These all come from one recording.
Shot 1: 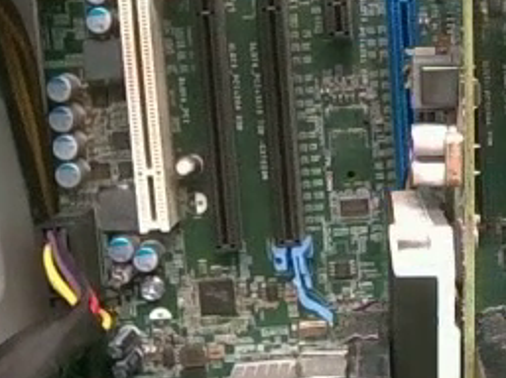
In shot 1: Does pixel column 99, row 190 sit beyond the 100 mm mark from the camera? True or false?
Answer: true
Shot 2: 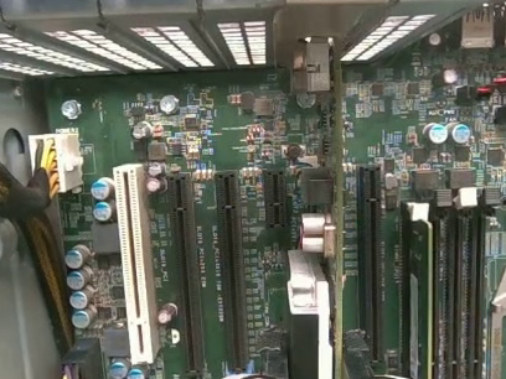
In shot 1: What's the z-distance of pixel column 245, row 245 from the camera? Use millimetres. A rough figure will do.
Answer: 262
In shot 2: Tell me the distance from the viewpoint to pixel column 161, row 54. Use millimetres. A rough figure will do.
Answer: 159
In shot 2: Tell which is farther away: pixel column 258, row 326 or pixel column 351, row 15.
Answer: pixel column 258, row 326
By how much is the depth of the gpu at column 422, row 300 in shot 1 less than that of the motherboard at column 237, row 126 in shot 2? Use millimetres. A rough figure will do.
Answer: 88
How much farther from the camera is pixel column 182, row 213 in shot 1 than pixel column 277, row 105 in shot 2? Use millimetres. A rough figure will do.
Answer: 50
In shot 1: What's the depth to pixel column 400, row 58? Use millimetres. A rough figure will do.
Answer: 238
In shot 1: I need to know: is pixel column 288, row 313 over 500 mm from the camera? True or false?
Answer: false
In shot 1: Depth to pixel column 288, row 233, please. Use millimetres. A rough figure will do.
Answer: 253
